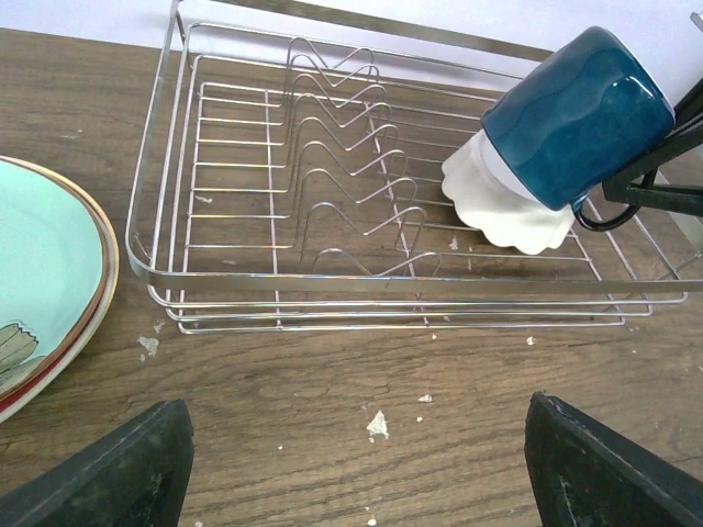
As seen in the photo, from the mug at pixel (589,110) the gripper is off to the left.
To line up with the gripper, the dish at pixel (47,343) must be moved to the right in this image.
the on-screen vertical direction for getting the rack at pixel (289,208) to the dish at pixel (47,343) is down
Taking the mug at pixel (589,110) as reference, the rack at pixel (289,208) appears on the left side in the photo.
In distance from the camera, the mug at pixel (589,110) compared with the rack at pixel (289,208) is closer.
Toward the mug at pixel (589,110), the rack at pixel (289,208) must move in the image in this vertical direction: up.
